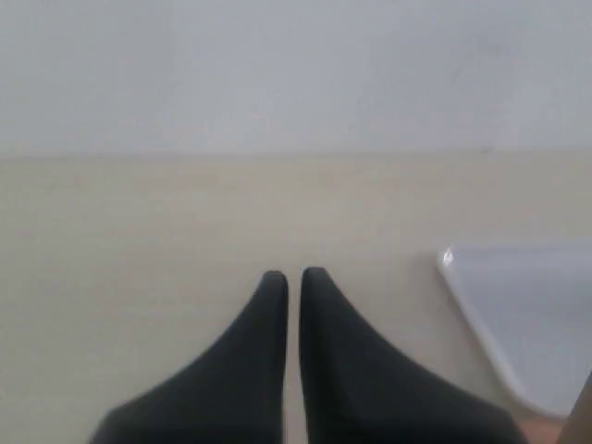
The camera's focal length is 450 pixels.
In terms of distance to the camera, which is greater: the spot at pixel <163, 356> or the spot at pixel <282, 230>? Answer in JSON. Answer: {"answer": "spot at pixel <282, 230>"}
Figure out whether the spot at pixel <15, 254> or the spot at pixel <577, 108> is nearer the camera. Answer in JSON. Answer: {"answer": "spot at pixel <15, 254>"}
Who's closer to the camera, the spot at pixel <408, 110> or the spot at pixel <225, 250>? Answer in JSON. Answer: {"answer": "spot at pixel <225, 250>"}
Tell me the distance from the viewpoint to the spot at pixel <188, 378>. Measure in centimeters. Answer in JSON. Answer: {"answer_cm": 6.7}
If I drew a straight line from the spot at pixel <225, 250> to the spot at pixel <188, 378>, how long would it be (centimeters)? Answer in JSON. Answer: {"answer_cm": 43.7}
